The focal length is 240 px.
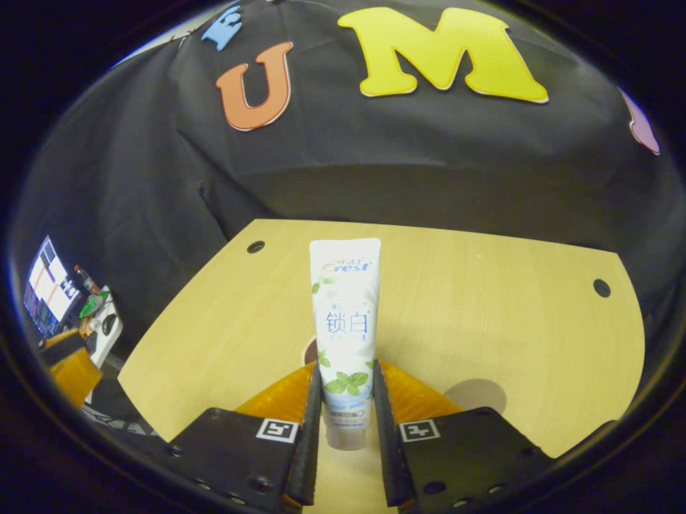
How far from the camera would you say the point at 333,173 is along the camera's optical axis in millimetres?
506

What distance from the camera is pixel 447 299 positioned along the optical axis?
1.115 feet

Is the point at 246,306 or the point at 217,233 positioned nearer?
the point at 246,306

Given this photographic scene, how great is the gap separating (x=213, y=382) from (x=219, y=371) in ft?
0.089

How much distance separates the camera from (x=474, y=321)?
29.3cm

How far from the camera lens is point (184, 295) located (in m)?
0.504

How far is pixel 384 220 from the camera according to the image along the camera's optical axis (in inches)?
21.31

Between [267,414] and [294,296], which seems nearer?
[267,414]

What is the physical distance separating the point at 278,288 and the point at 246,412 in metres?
0.384

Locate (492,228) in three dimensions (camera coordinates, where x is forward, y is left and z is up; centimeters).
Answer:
(42.7, -32.8, 7.5)

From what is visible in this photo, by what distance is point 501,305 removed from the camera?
0.298 meters

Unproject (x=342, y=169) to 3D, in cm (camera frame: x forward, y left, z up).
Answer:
(48.8, 0.2, 22.5)

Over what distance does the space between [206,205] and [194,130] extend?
0.349 m

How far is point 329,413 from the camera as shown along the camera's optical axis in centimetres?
11.4

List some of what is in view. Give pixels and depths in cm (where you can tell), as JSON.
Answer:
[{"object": "cup", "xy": [309, 351]}, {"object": "round brown coaster", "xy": [477, 395], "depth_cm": 20.2}, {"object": "toothpaste tube", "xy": [345, 321], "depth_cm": 11.2}]

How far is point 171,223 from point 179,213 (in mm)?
48

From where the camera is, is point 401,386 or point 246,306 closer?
point 401,386

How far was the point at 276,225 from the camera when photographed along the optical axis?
2.230ft
